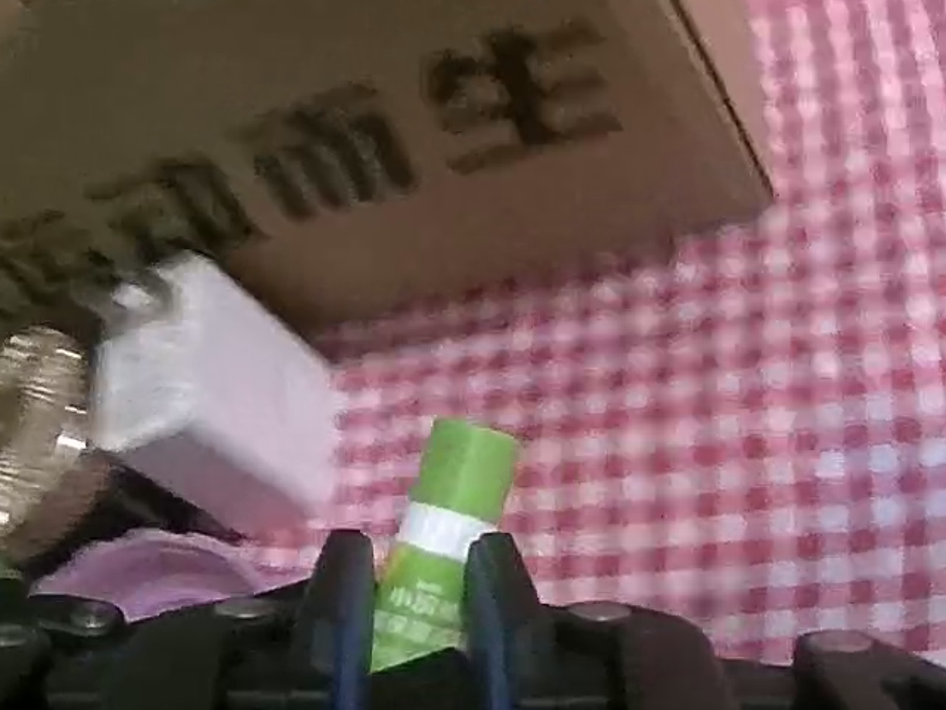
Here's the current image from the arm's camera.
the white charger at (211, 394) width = 5.6 cm.
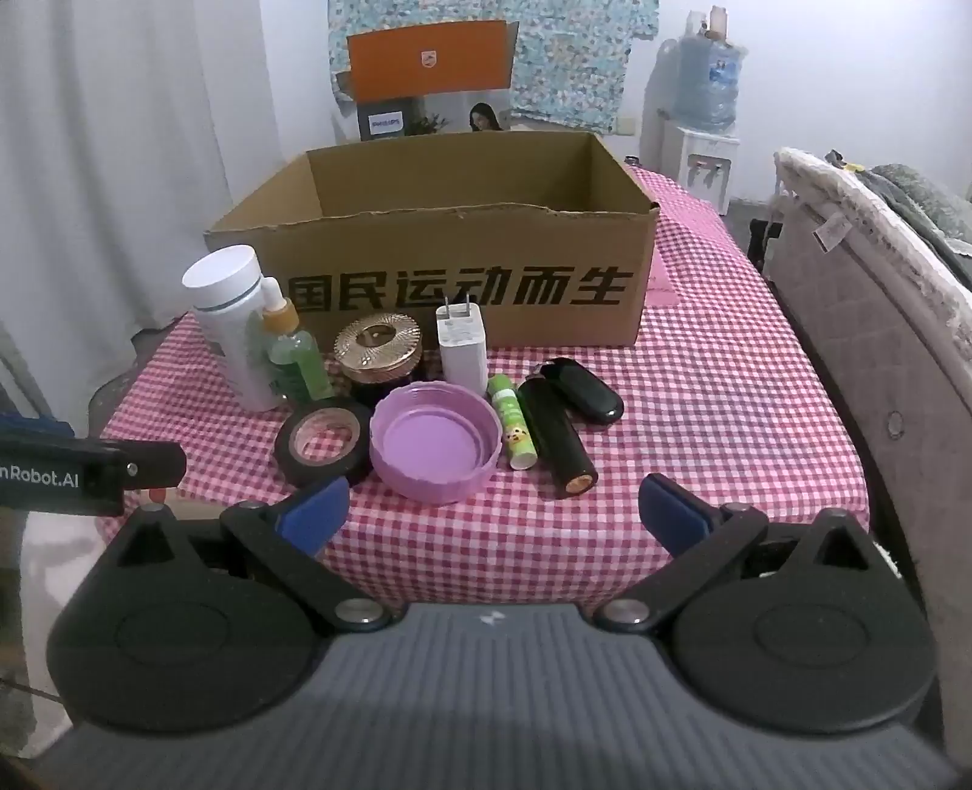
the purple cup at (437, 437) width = 7.2 cm.
